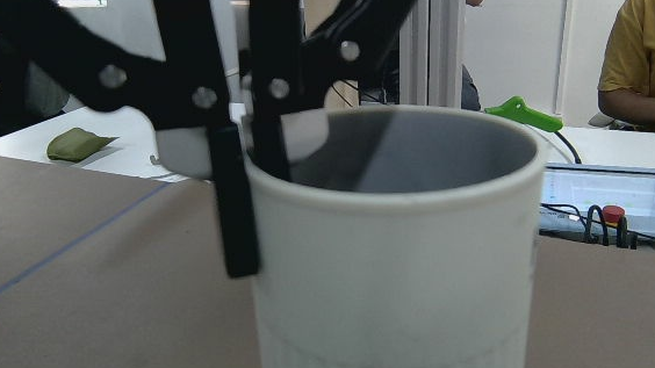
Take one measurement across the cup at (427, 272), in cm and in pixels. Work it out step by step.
Real span ≈ 6.6 cm
Edges: (260, 272), (532, 272)
Span in the image = 532 − 260 = 272 px
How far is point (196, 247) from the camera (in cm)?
62.5
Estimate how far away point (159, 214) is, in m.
0.71
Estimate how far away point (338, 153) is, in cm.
17.6
